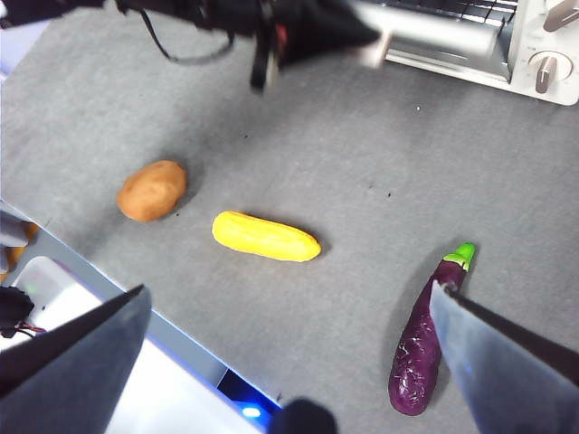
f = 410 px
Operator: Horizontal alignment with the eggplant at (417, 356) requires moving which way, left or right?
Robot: That's right.
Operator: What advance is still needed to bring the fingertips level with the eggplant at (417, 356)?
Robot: That'd be 0.194m.
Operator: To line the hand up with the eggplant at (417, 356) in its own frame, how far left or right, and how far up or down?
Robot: Go 0.108m right and 0.180m down.
